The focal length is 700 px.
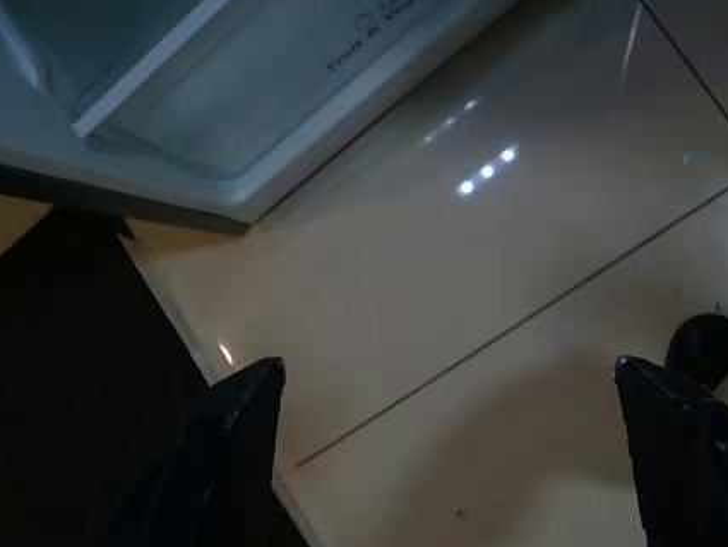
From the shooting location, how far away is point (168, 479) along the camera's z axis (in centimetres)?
7.7

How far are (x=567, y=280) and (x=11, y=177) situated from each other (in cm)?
42.7

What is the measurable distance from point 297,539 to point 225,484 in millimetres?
628

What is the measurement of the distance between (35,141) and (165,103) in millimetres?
79

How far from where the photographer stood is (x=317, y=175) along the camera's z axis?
0.665m

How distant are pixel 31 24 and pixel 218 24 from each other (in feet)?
0.422

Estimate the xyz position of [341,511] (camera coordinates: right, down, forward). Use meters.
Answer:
(-0.021, 0.225, 0.653)

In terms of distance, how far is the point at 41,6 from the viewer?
44.1 cm

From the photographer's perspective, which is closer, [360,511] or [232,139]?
[232,139]

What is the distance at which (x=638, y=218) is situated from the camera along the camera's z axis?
58.9 centimetres

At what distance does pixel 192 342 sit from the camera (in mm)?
695

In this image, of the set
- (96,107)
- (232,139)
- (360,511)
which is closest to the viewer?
(96,107)

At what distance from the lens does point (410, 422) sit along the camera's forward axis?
0.641 meters

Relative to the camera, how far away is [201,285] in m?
0.695

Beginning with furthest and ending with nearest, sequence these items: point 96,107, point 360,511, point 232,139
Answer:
1. point 360,511
2. point 232,139
3. point 96,107

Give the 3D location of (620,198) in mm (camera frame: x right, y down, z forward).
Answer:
(221, -65, 593)

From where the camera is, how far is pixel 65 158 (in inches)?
16.28

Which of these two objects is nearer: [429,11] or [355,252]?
[429,11]

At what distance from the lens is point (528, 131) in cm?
61.3

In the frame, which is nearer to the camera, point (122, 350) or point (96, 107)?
point (96, 107)

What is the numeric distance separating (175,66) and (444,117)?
0.288 m

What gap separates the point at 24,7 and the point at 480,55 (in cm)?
35.4

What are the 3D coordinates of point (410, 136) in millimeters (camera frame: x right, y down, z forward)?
(43, -123, 641)
